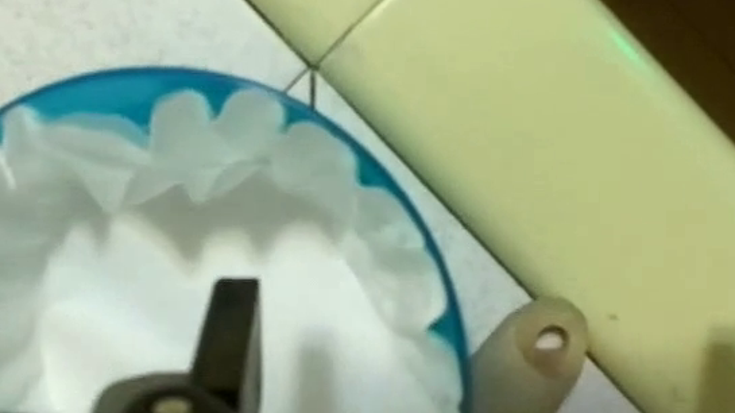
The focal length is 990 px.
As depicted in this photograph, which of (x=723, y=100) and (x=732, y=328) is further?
(x=723, y=100)

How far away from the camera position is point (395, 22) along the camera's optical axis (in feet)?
0.714

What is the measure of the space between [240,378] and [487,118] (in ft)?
0.359

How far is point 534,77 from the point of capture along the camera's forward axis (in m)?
0.217

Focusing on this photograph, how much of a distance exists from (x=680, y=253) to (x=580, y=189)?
26 mm

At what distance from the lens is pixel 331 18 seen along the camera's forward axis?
219mm

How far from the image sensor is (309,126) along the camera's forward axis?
0.178 meters

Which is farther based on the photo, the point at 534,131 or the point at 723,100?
the point at 723,100

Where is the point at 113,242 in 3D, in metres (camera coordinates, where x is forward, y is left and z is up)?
(0.230, 0.060, -0.008)

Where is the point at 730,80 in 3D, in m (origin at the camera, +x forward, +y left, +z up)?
(1.076, -0.386, 0.134)

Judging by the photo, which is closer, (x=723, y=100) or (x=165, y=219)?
(x=165, y=219)

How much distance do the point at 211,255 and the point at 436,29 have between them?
73mm

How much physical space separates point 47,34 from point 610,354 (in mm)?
149

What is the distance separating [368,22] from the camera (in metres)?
0.218

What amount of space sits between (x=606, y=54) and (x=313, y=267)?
0.262 feet

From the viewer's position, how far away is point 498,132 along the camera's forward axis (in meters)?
0.219

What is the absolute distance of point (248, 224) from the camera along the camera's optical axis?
22.7 centimetres

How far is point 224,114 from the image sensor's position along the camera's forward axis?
17.9 centimetres

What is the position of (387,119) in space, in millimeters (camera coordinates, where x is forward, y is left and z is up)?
(221, -4, 19)

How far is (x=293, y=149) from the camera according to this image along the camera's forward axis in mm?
183

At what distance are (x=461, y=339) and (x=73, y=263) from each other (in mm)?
100
